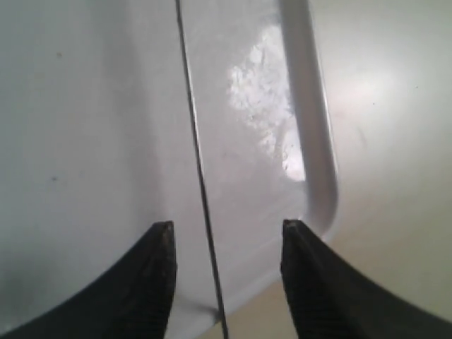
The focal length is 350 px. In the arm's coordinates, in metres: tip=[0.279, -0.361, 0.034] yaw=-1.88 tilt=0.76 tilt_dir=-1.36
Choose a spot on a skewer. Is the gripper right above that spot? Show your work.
Skewer: at (200, 177)
Spot straight below the gripper: (166, 225)
Gap right in the image: about 0.019 m
Gap up in the image: about 0.021 m
Image right, in the arm's axes = (cos(yaw), sin(yaw)) = (cos(-1.88), sin(-1.88)) = (-0.304, -0.953)
Image up, in the arm's axes = (-sin(yaw), cos(yaw)) = (0.953, -0.304)
Move = gap right * image right + gap up * image up = 0.019 * (-0.304, -0.953) + 0.021 * (0.953, -0.304) = (0.014, -0.024) m
Goal = tip + move = (0.279, -0.361) + (0.014, -0.024) = (0.293, -0.385) m
Distance to move = sqrt(0.014^2 + (-0.024)^2) = 0.028 m
Lined up (within 0.02 m)? 0.028 >= 0.02, so no
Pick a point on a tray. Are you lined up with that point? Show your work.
Tray: at (311, 141)
Spot straight below the gripper: (166, 225)
Gap right in the image: about 0.099 m
Gap up in the image: about 0.039 m
Image right, in the arm's axes = (cos(yaw), sin(yaw)) = (cos(-1.88), sin(-1.88)) = (-0.304, -0.953)
Image up, in the arm's axes = (-sin(yaw), cos(yaw)) = (0.953, -0.304)
Move = gap right * image right + gap up * image up = 0.099 * (-0.304, -0.953) + 0.039 * (0.953, -0.304) = (0.007, -0.106) m
Goal = tip + move = (0.279, -0.361) + (0.007, -0.106) = (0.286, -0.467) m
Distance to move = sqrt(0.007^2 + (-0.106)^2) = 0.106 m
Lined up (within 0.02 m)? 0.106 >= 0.02, so no
